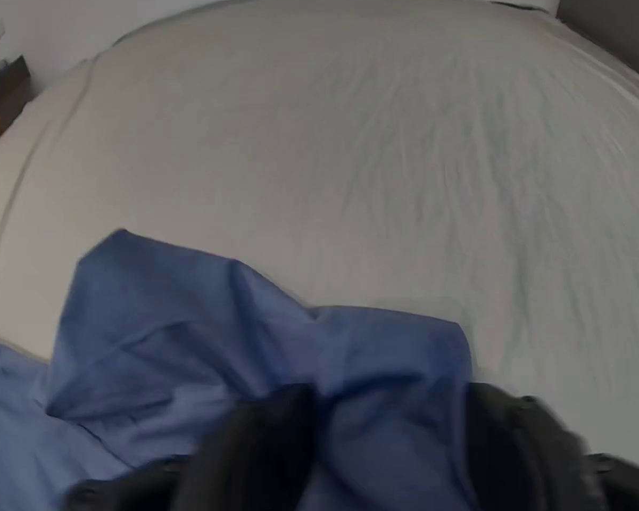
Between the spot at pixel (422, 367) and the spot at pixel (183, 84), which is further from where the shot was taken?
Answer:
spot at pixel (183, 84)
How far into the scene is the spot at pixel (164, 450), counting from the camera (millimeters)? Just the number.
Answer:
103
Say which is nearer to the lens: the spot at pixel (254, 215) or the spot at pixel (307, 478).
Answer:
spot at pixel (307, 478)
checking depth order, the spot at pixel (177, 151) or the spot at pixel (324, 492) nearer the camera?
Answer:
spot at pixel (324, 492)
